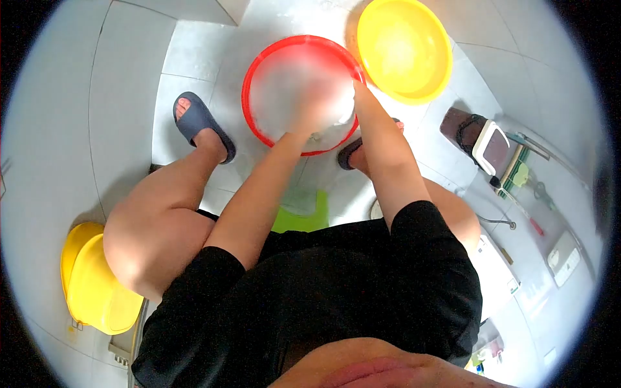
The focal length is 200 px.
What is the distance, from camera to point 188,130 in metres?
0.537

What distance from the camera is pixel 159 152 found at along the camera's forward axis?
59.8cm

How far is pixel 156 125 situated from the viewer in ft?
1.808

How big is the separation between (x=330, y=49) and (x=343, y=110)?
17.1cm

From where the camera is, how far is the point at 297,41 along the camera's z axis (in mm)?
410

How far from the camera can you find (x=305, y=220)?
2.392 ft

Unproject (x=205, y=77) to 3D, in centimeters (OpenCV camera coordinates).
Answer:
(-30.9, -35.7, 50.3)

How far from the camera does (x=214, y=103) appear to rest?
1.867 ft

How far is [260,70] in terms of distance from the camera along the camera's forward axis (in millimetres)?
436

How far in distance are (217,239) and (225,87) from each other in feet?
1.643

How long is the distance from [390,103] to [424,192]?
1.682 ft

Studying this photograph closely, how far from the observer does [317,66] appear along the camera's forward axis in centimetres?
41.9

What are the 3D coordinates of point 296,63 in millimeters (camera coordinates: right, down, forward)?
(-16, -312, 419)

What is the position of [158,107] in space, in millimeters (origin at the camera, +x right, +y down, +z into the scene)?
(-505, -287, 518)

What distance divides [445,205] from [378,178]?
18.0 cm

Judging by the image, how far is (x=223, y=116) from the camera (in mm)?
601
